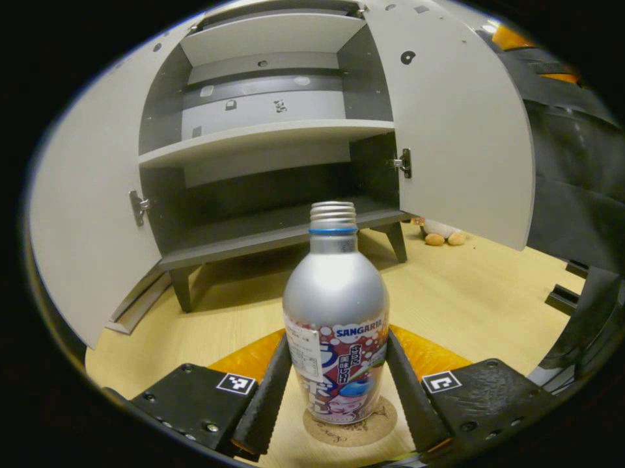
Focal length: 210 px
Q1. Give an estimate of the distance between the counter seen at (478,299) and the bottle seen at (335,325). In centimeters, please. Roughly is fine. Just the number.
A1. 30

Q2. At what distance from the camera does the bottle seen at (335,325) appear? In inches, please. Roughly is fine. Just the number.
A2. 3

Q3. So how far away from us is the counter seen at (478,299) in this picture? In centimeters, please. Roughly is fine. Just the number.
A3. 24

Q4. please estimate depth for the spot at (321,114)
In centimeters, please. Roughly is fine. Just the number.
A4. 52

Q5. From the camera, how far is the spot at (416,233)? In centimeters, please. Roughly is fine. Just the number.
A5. 51

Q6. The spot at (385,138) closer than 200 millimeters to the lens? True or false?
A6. False.

